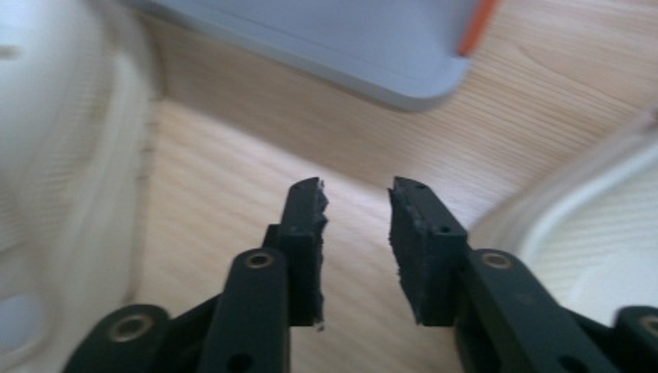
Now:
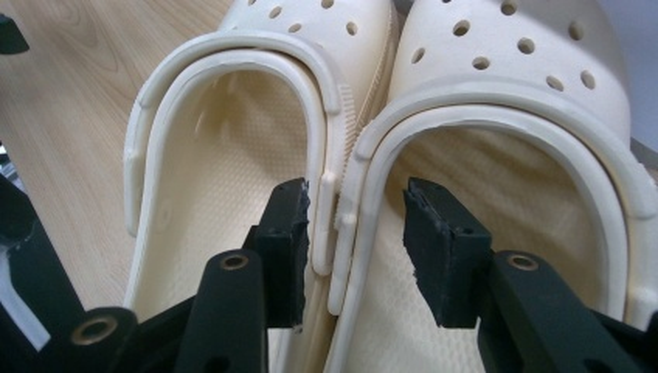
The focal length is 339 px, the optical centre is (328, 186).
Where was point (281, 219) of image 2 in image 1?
on the gripper
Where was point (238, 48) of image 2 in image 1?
out of view
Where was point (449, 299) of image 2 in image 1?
on the gripper
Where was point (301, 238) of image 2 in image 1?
on the gripper
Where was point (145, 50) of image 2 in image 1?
out of view
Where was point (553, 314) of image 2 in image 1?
on the gripper
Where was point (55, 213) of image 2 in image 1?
out of view
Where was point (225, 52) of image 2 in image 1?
out of view
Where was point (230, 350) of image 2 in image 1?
on the gripper
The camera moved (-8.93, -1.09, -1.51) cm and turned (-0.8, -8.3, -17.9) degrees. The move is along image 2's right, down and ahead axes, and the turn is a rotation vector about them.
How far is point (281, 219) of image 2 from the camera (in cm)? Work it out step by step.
Match in image 1: it moves with the camera, so can't triangulate
Estimated depth ≈ 8.0 cm
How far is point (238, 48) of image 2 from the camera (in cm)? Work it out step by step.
Match in image 1: out of view, so can't triangulate
Estimated depth ≈ 11.3 cm
